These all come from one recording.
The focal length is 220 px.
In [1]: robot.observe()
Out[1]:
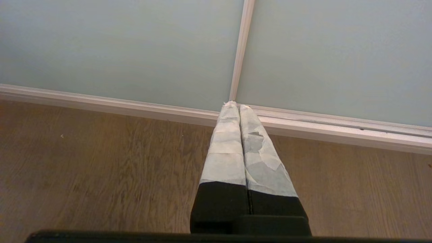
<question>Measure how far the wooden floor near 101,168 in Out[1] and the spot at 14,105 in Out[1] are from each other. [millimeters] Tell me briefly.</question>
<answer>I'd say 494 millimetres.</answer>
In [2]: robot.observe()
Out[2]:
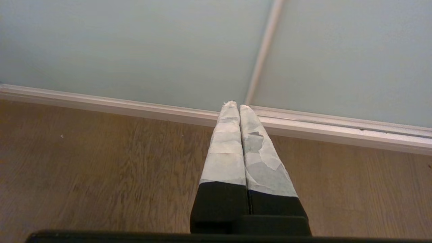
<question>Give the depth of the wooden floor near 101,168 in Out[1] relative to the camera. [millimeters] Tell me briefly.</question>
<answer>Somewhere near 675 millimetres.</answer>
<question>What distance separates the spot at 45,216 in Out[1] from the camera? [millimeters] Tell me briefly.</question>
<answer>That's 608 millimetres.</answer>
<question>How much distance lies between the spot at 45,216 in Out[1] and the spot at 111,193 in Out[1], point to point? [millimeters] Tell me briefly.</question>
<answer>My estimate is 184 millimetres.</answer>
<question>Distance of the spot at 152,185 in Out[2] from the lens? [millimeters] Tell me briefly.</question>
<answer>The depth is 651 millimetres.</answer>
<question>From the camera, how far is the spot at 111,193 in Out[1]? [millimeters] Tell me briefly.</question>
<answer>The camera is 640 millimetres from the spot at 111,193 in Out[1].</answer>
